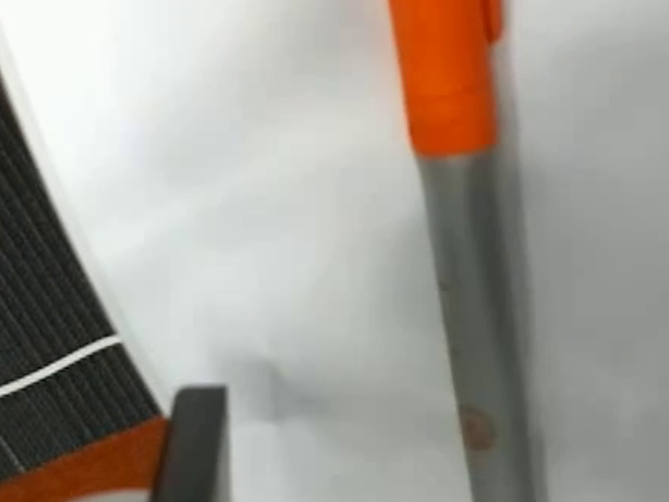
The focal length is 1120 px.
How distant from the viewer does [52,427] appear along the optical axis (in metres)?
1.007

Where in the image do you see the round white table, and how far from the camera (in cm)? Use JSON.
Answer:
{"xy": [657, 210], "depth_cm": 19.0}

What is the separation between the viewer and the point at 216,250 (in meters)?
0.194

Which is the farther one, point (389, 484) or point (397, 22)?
point (389, 484)

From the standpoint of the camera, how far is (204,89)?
0.183 metres

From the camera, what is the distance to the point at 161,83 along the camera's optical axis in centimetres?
18.2

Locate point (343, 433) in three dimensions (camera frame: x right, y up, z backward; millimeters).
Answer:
(2, -35, -212)

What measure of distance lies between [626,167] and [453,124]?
33mm

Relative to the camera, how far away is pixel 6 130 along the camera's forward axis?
89.8cm

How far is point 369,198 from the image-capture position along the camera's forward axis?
0.191m

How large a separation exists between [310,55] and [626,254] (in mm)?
63

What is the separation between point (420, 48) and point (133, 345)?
0.257 feet

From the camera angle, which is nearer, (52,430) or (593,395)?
(593,395)

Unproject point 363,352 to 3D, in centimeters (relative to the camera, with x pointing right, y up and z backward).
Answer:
(0.5, -1.9, -20.4)

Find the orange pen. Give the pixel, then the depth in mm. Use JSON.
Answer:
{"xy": [458, 144], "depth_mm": 174}

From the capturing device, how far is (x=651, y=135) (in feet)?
0.604

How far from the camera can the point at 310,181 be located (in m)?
0.190

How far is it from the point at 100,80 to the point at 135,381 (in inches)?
32.76
